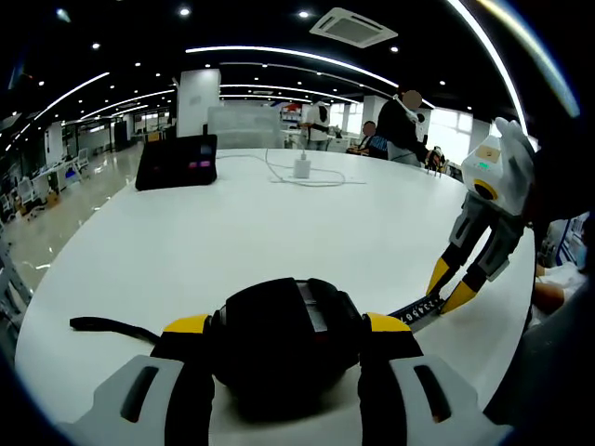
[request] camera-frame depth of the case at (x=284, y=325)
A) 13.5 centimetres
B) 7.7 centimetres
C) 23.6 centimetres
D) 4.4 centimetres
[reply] B) 7.7 centimetres
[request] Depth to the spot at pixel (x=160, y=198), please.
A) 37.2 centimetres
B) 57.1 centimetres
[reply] A) 37.2 centimetres
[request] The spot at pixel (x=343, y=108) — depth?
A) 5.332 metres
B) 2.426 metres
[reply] A) 5.332 metres
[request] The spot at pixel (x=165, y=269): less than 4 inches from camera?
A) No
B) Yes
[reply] A) No
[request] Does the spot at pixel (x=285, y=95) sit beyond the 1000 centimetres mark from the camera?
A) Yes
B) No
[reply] B) No
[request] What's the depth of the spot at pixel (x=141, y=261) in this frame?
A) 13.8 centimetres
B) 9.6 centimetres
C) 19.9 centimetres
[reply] C) 19.9 centimetres
